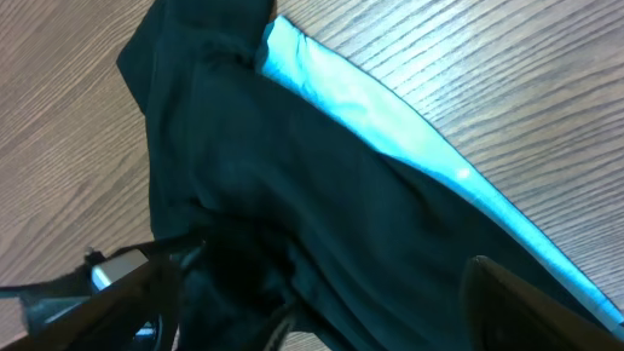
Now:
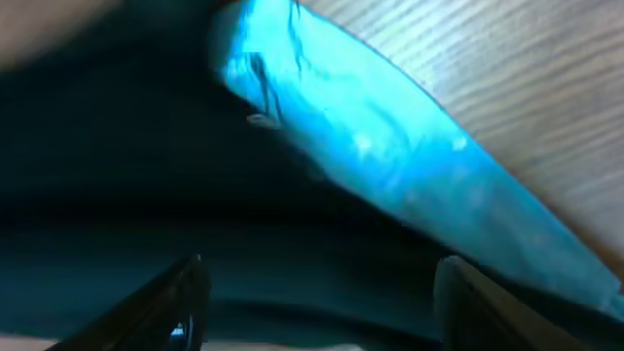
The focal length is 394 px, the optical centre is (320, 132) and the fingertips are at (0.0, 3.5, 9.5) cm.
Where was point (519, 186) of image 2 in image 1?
[521, 216]
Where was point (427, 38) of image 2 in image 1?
[430, 71]
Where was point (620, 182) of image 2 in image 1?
[621, 214]
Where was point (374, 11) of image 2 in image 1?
[379, 44]
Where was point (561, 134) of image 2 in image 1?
[562, 166]
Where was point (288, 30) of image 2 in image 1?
[296, 60]
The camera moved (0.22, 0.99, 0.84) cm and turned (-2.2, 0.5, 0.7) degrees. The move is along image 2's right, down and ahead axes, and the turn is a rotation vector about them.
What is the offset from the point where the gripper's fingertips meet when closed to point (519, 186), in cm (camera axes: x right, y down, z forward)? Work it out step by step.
In image 1: (521, 216)
Lens distortion: small, but there's too little parallax to triangulate reliably
Estimated depth ≈ 28.5 cm
Right of the camera = (x − centre x) × depth / focal length = (519 − 320) × 28.5 / 394 = 14.4 cm
Down from the camera = (y − centre y) × depth / focal length = (186 − 132) × 28.5 / 394 = 3.9 cm
Offset = (right, down, depth) − fingertips = (14.4, 3.9, 28.5) − (0.0, 3.5, 9.5) = (14.4, 0.4, 19.0) cm
Between the fingers? no
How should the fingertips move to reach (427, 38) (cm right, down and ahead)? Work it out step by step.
In image 1: (430, 71)
Lens distortion: small
With the camera's turn undone = (430, 71) rotated by (2.2, -0.5, -0.7) degrees = (426, 54)
Shift in y = 54 − 38 = 16 px
Pixels from centre = 54 − 132 = -78 px
Depth = (focal length × move down − pixels from centre × move ahead) / shift = (394 × 0.99 − (-78) × 0.84) / 16 = (390.06 − (-65.52)) / 16 = 455.58 / 16 = 28.5 cm
Right of the camera = (x − centre x) × depth / focal length = (427 − 320) × 28.5 / 394 = 7.7 cm
Down from the camera = (y − centre y) × depth / focal length = (38 − 132) × 28.5 / 394 = -6.8 cm
Offset = (right, down, depth) − fingertips = (7.7, -6.8, 28.5) − (0.0, 3.5, 9.5) = (7.7, -10.3, 19.0) cm
Between the fingers? no
